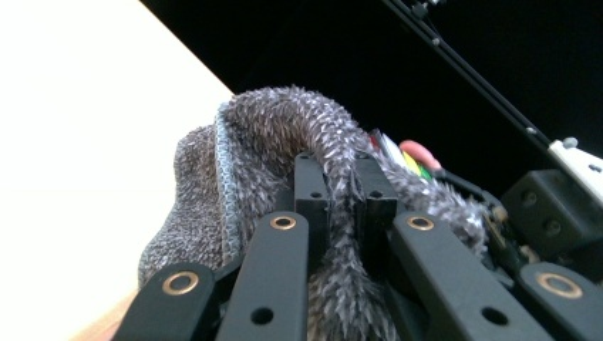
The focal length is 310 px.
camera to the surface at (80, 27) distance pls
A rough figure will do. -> 36 centimeters.
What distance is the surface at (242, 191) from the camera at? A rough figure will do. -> 11 centimeters.
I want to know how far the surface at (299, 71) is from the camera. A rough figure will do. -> 107 centimeters.
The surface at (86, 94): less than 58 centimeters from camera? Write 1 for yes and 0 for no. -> 1
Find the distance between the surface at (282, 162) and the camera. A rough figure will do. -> 12 centimeters.
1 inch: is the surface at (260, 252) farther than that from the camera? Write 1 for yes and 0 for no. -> 1
